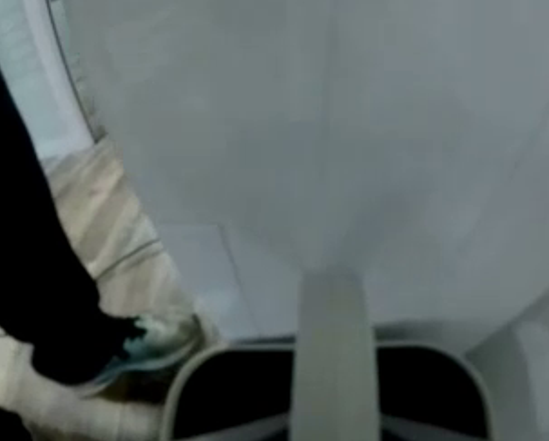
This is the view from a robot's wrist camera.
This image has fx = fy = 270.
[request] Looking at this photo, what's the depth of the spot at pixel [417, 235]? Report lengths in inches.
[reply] 4.8 in
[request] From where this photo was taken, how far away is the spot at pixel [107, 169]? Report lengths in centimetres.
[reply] 98.2 cm
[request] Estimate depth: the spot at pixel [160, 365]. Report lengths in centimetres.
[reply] 43.7 cm
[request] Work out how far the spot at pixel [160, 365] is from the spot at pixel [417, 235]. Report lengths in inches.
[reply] 19.1 in
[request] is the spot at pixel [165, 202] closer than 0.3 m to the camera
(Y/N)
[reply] Y
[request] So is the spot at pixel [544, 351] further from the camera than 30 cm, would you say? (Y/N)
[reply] N
